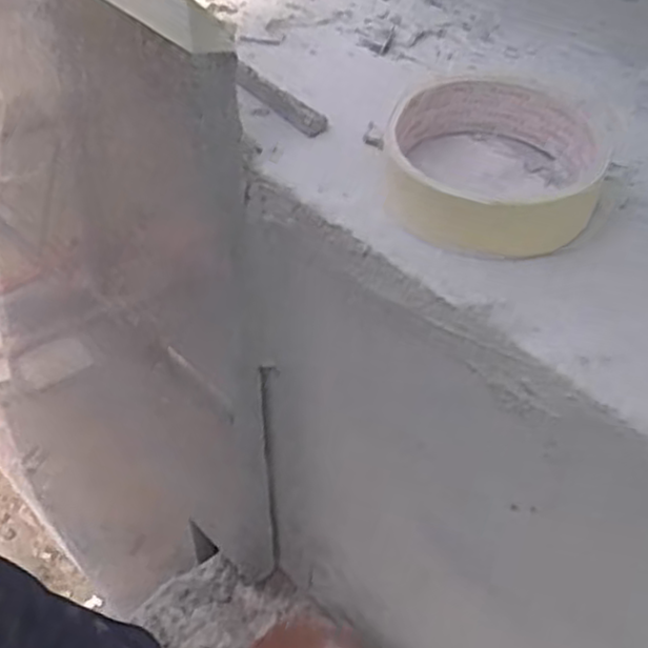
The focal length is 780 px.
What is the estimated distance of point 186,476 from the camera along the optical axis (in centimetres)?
146.1

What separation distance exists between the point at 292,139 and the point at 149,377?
4.259 feet

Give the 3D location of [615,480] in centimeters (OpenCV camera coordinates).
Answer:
(9.3, 5.0, 24.6)

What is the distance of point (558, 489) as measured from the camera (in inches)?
10.70

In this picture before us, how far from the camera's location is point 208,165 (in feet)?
1.029

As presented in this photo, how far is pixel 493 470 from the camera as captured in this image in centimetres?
29.8

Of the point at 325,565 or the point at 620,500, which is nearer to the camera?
the point at 620,500

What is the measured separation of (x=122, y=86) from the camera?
1.069ft

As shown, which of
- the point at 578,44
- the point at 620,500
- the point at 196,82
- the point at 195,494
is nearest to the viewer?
the point at 620,500

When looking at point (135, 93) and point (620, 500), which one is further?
point (135, 93)

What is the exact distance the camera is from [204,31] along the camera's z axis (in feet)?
0.874

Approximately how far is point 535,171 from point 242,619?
1.246ft

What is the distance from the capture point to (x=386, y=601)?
0.456m

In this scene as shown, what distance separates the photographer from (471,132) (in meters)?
0.335

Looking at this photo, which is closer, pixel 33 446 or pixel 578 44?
pixel 578 44

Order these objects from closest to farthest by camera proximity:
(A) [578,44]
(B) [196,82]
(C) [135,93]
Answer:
1. (B) [196,82]
2. (C) [135,93]
3. (A) [578,44]

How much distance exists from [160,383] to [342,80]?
1.264 meters

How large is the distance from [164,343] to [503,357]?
1.398m

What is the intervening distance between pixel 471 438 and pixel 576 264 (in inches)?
2.98

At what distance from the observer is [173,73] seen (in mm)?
285

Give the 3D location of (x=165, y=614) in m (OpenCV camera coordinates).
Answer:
(-0.110, 0.203, 0.546)

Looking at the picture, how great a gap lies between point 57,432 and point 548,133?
1.396 meters

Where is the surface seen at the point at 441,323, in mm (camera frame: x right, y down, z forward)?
(41, 0, 273)
